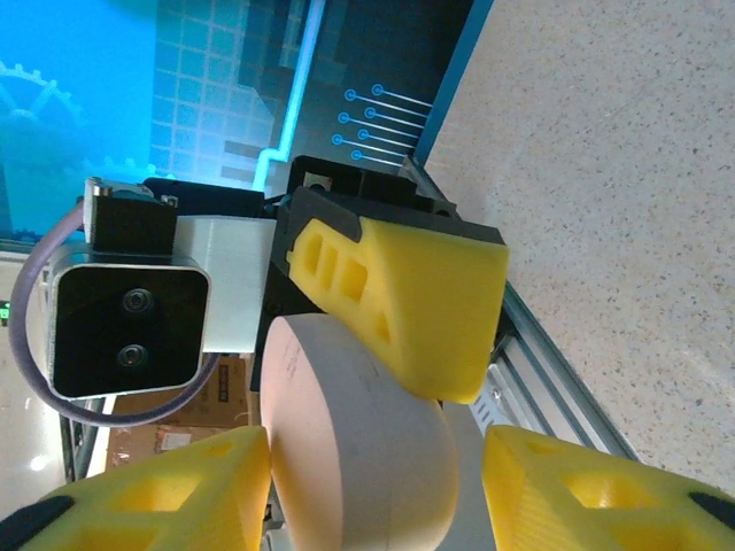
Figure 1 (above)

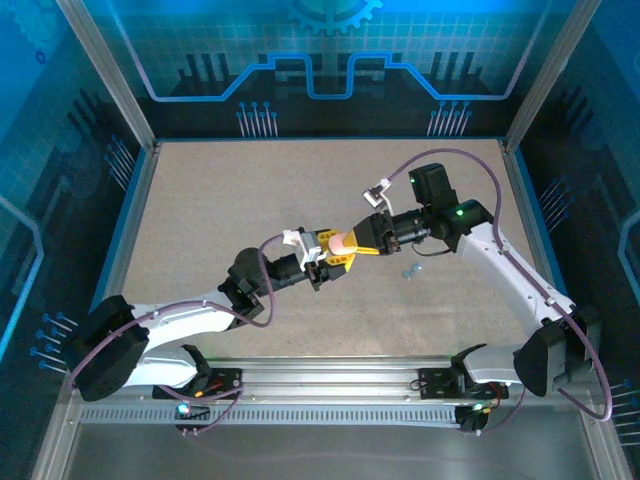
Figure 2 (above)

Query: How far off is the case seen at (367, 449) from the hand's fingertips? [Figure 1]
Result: approx. 2.2 cm
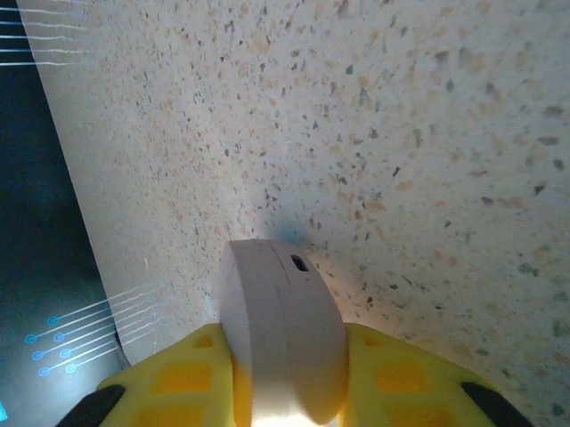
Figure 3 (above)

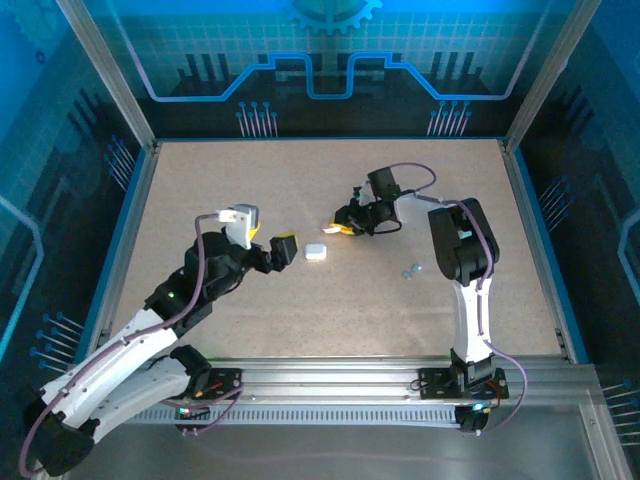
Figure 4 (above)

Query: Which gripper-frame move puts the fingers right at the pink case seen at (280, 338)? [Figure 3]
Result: 0.3 cm to the left / 1.5 cm up / 1.2 cm back
